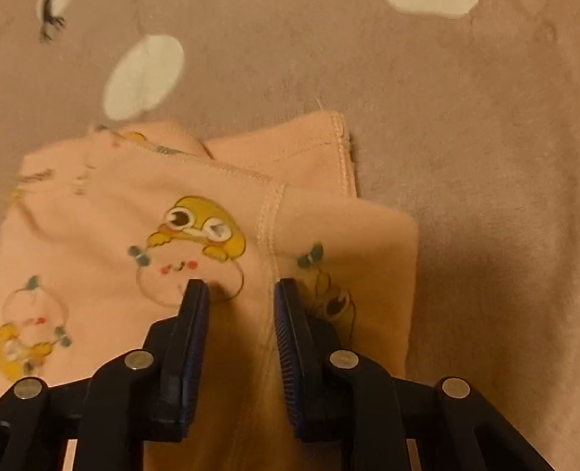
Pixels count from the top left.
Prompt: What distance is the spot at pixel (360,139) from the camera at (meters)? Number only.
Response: 0.154

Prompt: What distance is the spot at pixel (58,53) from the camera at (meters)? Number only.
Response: 0.239

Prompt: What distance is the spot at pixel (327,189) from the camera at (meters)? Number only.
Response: 0.126

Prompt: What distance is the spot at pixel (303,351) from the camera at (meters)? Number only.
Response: 0.085

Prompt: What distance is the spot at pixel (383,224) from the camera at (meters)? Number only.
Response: 0.110

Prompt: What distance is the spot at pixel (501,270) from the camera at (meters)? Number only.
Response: 0.115

